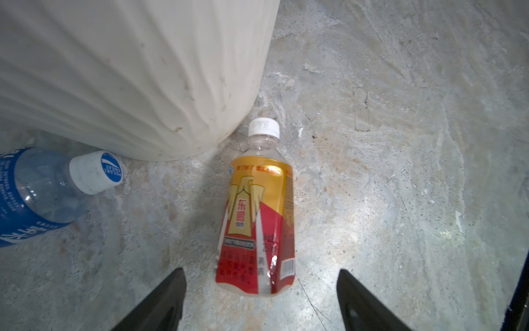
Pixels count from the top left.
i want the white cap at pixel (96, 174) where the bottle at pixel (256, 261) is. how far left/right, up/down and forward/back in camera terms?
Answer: Right 4.9 inches; down 2.2 inches; back 0.7 inches
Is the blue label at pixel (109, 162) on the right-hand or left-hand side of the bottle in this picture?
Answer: Left
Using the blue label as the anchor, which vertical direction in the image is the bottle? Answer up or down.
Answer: Down
